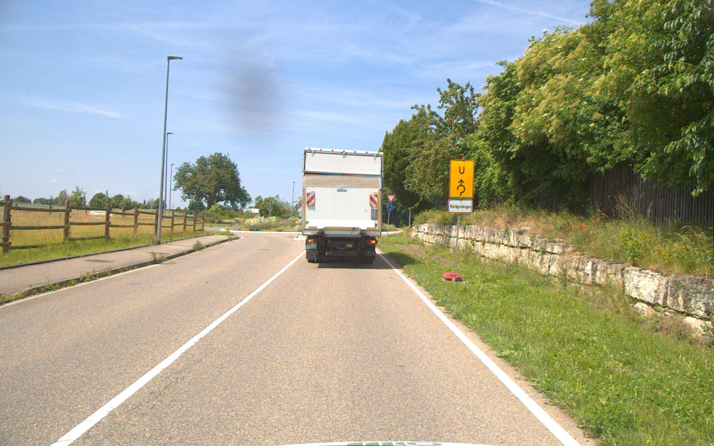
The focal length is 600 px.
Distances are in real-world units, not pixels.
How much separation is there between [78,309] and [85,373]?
428 cm

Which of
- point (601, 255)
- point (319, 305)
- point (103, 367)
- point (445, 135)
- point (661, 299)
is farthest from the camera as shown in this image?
point (445, 135)

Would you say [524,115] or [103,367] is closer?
[103,367]

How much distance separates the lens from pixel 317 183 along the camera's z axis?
1864 cm

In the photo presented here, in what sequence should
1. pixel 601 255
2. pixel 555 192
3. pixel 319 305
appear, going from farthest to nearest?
pixel 555 192 → pixel 601 255 → pixel 319 305

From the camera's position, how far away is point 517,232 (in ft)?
58.5

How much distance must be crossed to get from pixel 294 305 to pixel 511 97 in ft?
38.6

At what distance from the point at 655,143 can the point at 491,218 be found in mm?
10698

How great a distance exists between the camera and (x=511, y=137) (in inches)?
743

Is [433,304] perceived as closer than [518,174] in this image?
Yes

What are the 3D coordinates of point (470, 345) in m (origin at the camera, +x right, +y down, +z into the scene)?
(1.36, 1.53, 7.61)

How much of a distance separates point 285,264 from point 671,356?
15.1 meters

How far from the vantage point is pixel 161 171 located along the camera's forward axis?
26.7m

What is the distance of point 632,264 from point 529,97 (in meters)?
7.67

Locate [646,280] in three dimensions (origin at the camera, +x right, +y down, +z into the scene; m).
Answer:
(4.81, 0.98, 10.19)

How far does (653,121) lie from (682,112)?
1.26 metres

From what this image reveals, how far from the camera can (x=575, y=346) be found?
7026mm

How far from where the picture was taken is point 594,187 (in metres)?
17.8

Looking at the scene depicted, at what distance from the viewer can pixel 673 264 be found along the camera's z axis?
32.1 ft

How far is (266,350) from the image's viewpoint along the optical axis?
729 cm

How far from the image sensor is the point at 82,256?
58.1 feet

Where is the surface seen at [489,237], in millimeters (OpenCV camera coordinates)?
(4452, 605, 21132)

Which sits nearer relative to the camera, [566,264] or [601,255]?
[601,255]
